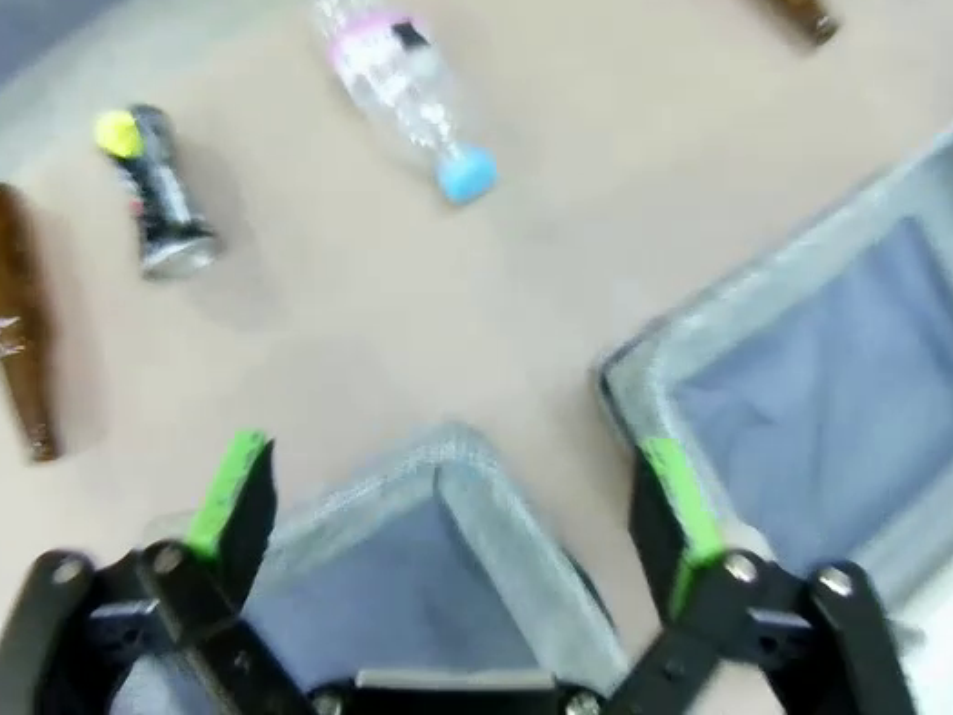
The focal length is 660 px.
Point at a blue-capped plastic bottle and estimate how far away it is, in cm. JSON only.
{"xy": [382, 55], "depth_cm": 37.5}
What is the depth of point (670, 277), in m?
0.367
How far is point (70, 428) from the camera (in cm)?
39.4
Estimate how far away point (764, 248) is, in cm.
36.3
